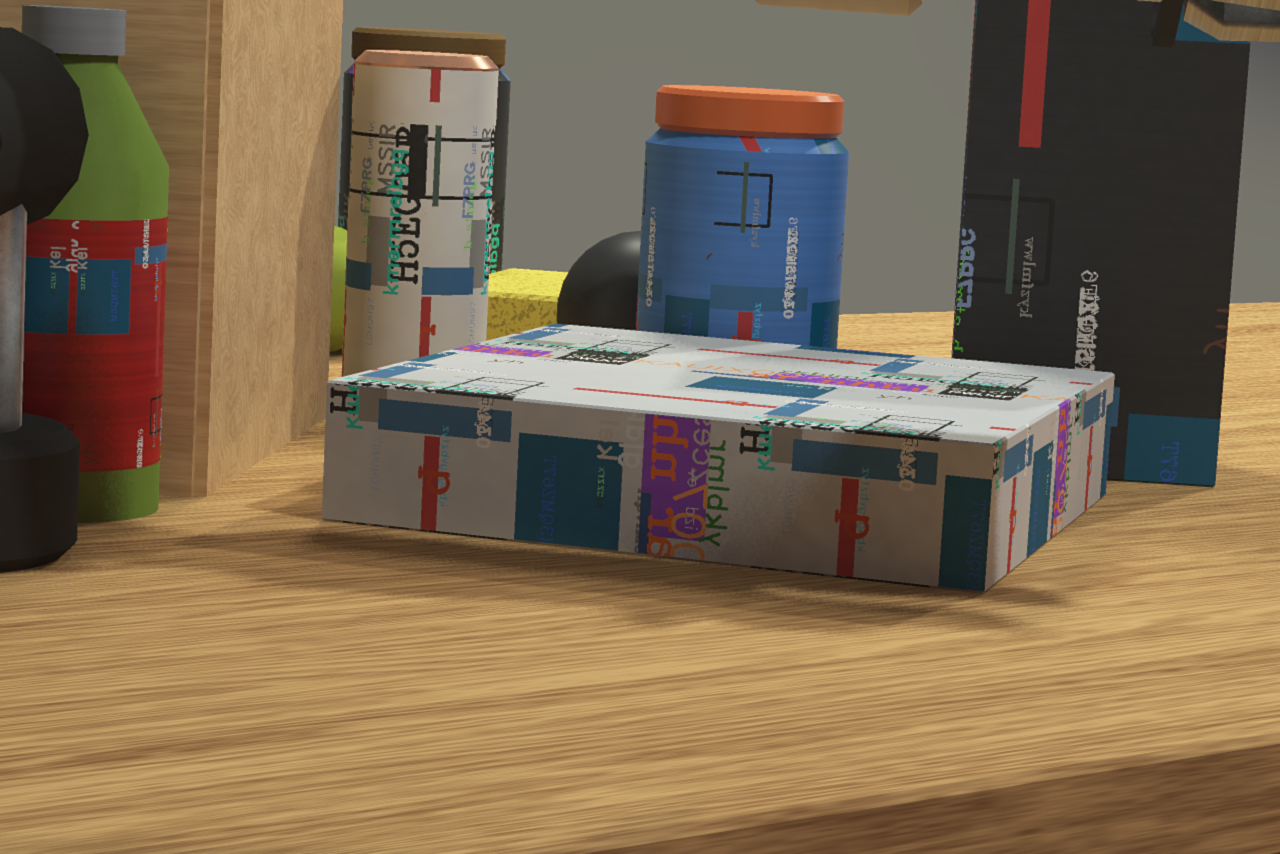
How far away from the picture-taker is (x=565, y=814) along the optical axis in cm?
61.0

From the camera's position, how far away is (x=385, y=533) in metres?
0.908

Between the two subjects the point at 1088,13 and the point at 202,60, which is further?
the point at 1088,13

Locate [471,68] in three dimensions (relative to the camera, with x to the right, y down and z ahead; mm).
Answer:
(-61, -130, 1121)

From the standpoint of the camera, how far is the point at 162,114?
93.7 cm

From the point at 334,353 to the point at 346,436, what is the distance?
0.419 meters

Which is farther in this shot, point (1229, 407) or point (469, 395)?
point (1229, 407)

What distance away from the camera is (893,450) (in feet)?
2.841

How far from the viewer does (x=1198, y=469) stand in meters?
1.082

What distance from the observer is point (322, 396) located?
113.0 centimetres

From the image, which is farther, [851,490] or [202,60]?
[202,60]

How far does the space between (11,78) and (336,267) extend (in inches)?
19.37

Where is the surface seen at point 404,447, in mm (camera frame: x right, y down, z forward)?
(-69, 6, 912)

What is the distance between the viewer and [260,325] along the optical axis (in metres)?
1.016

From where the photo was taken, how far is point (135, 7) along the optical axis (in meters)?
0.933

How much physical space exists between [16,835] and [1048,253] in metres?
0.579

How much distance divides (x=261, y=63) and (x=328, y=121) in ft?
0.381
